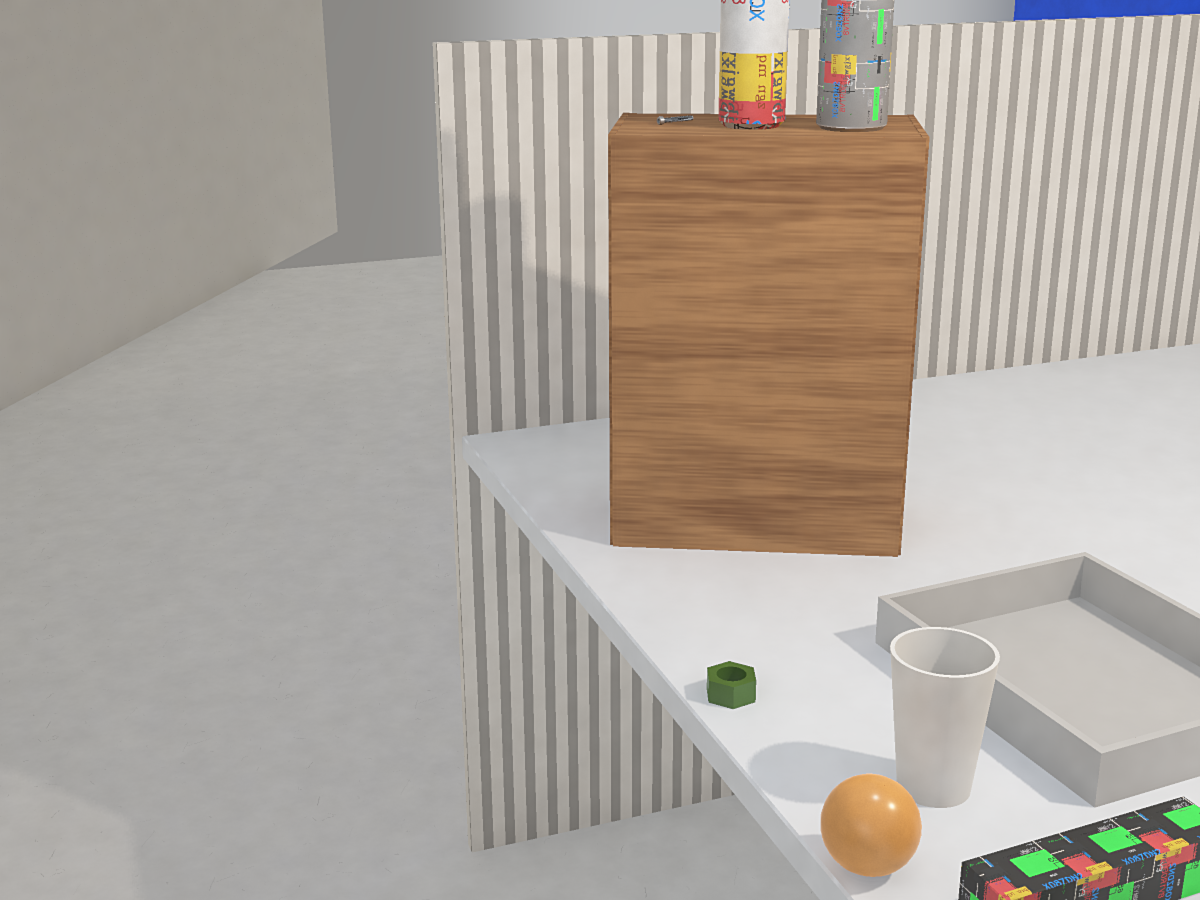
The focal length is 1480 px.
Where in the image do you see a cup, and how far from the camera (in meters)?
(940, 710), 1.027 meters

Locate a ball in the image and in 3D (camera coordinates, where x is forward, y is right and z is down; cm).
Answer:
(870, 825), at (95.5, 17.4, 24.2)

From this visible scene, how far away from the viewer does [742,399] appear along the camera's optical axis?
1.434 m

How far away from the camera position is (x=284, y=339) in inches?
174.87

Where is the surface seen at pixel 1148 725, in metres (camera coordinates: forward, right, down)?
(1.162, 0.431, 0.216)

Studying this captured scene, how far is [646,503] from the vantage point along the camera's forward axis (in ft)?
4.861

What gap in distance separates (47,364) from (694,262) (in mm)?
3068

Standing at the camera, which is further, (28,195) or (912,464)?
(28,195)

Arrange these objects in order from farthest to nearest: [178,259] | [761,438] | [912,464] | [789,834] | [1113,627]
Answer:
[178,259] → [912,464] → [761,438] → [1113,627] → [789,834]

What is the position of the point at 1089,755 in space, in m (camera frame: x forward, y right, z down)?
(1.059, 0.350, 0.219)

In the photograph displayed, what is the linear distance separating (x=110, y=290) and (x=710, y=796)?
2.850 metres

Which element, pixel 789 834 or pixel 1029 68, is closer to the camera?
pixel 789 834

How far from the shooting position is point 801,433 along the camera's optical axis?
1.439 meters

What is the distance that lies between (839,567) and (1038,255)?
0.784m

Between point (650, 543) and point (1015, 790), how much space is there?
20.01 inches

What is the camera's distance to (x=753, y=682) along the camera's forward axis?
119.8 centimetres

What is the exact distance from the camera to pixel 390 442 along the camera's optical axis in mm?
3578

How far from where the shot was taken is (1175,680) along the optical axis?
48.38 inches

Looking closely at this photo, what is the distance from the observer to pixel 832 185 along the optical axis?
1.354 m
